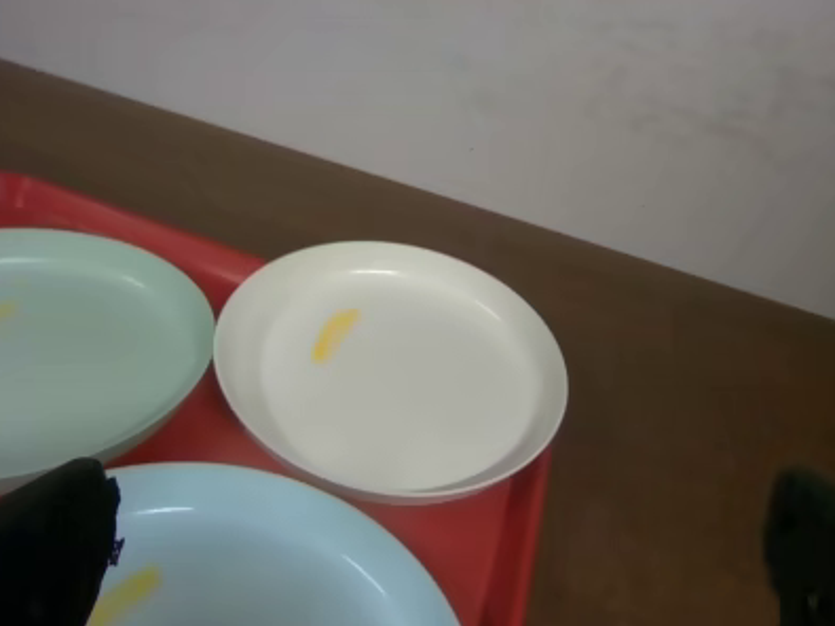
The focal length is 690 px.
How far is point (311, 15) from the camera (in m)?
0.606
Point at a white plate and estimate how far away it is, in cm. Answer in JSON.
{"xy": [392, 377], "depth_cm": 37.7}
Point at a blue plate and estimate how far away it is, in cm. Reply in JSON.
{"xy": [256, 555], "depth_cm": 27.3}
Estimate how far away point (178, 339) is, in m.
0.369
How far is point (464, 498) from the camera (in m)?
0.323
